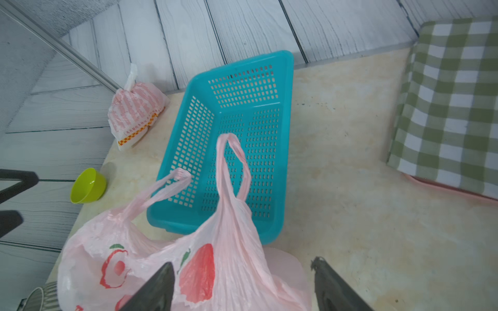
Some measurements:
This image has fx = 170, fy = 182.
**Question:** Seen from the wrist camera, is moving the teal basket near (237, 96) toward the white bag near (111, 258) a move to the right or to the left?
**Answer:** Left

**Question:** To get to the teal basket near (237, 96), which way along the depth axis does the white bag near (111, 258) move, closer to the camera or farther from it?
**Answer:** Farther

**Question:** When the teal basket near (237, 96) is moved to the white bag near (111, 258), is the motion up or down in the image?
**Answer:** Down

